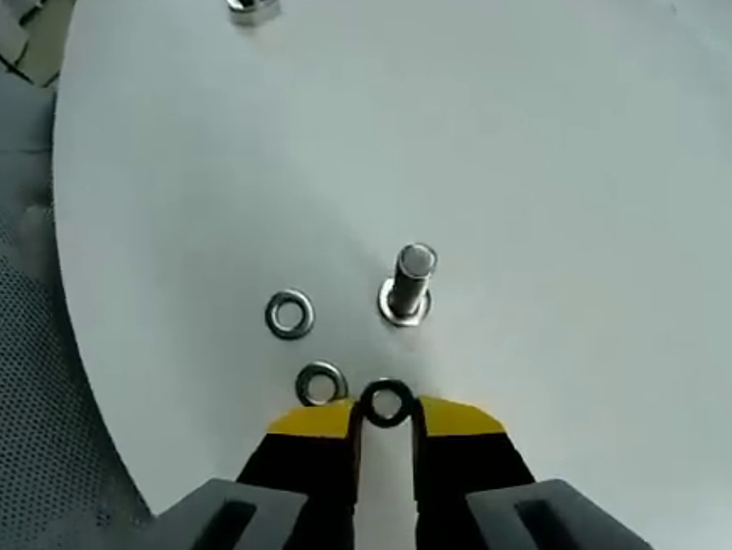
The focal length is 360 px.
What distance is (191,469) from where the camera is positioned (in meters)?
0.123

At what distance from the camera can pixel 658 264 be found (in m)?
0.136

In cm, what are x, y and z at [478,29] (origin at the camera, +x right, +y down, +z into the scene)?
(7.0, -15.1, 17.5)

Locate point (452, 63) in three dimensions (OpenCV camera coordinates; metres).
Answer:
(0.048, -0.116, 0.168)

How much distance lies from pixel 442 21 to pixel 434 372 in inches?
7.91

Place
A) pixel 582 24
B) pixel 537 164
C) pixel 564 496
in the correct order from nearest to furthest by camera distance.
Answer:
1. pixel 564 496
2. pixel 537 164
3. pixel 582 24

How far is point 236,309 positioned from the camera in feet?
0.458

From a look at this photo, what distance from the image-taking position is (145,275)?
145 millimetres

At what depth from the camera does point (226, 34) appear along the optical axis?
0.601 feet

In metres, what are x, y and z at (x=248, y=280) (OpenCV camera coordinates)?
(-0.048, 0.003, 0.142)

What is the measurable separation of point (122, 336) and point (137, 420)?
0.131 ft

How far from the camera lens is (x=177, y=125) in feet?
0.542

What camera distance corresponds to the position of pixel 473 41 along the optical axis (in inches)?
6.79

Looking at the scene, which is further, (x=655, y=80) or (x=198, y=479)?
(x=655, y=80)

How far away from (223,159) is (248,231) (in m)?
0.043

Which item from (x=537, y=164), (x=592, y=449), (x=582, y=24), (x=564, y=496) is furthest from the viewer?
(x=582, y=24)

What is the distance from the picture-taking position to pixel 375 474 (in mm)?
122

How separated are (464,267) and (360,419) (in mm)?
72

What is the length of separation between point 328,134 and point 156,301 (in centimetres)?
11.2

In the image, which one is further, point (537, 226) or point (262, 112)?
point (262, 112)

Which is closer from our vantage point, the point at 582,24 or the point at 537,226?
the point at 537,226

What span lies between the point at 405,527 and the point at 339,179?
5.89 inches

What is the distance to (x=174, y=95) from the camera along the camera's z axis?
0.563 feet
